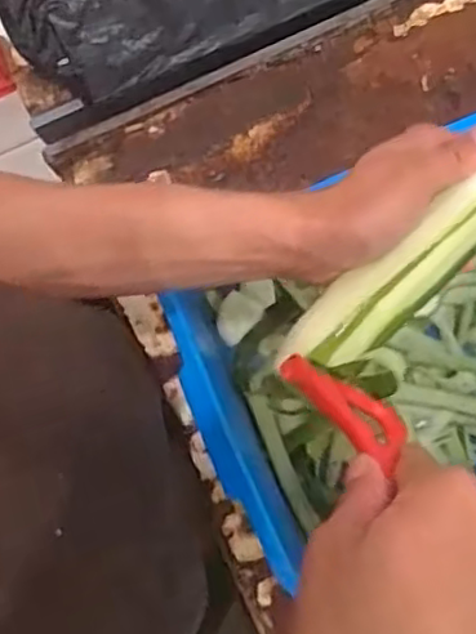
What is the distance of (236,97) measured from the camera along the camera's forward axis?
637mm

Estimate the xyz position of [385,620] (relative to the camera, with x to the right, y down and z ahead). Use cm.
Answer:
(4.4, 8.8, 24.0)

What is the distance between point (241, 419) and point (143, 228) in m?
0.23

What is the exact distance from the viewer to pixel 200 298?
0.60 m

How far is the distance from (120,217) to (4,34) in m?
0.36

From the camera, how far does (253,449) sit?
0.57m

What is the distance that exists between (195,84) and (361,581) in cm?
48.6

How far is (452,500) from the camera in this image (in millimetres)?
261

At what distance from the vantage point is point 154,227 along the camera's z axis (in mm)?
389

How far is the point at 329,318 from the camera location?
15.06 inches

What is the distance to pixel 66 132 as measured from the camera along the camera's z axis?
0.64 m

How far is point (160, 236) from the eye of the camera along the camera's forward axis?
15.36 inches

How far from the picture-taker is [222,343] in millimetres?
596

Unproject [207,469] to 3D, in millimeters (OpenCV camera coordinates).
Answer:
(-22, 111, 599)

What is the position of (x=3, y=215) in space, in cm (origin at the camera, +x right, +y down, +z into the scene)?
(-11.7, -5.2, 38.4)

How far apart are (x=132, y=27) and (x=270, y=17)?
0.12 m

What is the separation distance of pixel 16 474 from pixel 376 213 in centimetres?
19.4

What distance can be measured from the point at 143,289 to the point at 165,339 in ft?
0.68
